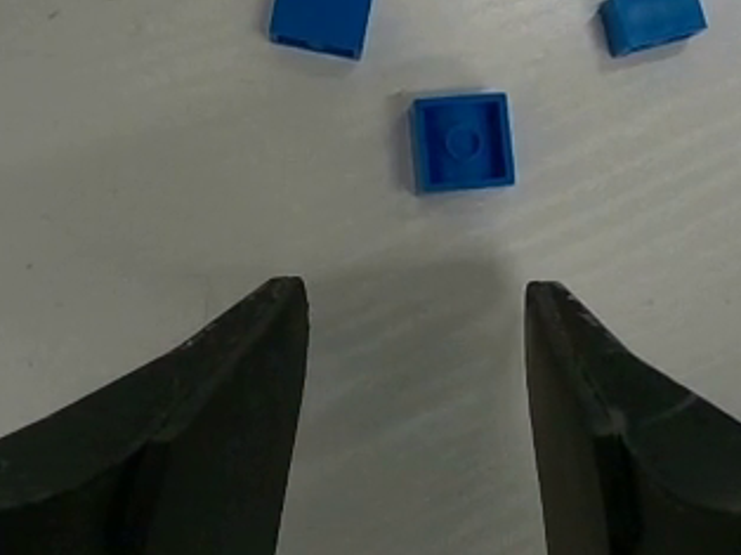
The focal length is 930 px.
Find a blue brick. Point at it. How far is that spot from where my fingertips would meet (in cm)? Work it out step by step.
Where the fingertips would meet: at (427, 300), depth ≈ 14.9 cm
Blue brick: at (461, 133), depth ≈ 15.8 cm
Forward = object depth - fingertip depth = 15.8 - 14.9 = 0.9 cm
Right of the fingertips ≈ 0.5 cm
Down from the fingertips ≈ -2.8 cm
Total distance = sqrt(forward^2 + right^2 + down^2) = sqrt(0.9^2 + 0.5^2 + (-2.8)^2) = 3.0 cm
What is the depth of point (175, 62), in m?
0.156
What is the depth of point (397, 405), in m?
0.158
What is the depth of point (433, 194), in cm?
16.1
